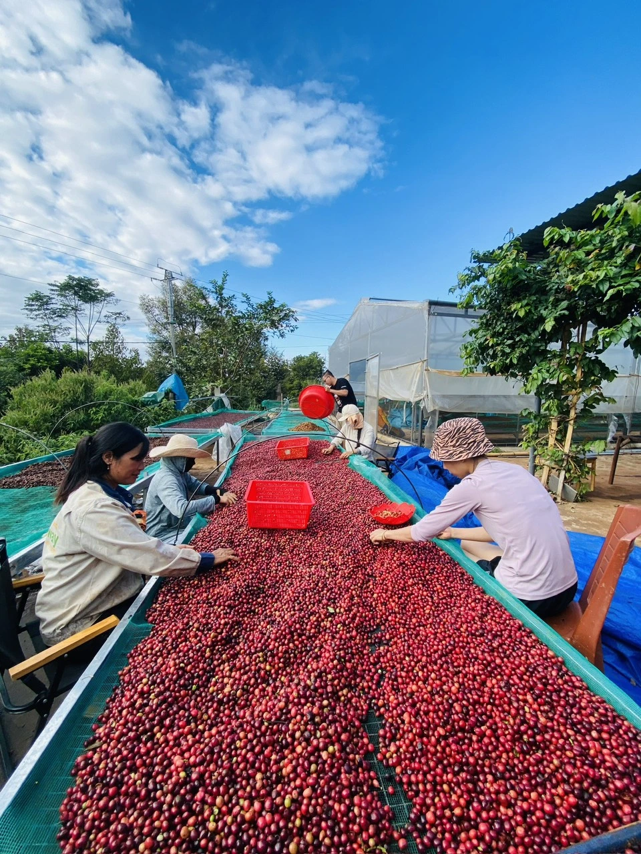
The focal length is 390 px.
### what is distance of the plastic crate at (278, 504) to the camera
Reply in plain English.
214 cm from the camera.

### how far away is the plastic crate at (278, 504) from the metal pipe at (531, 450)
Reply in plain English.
The distance is about 356 cm.

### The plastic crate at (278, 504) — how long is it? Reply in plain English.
It's about 38 cm long.

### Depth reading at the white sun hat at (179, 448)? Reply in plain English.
About 236 cm from the camera.

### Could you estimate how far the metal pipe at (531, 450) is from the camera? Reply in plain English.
Somewhere near 449 cm.

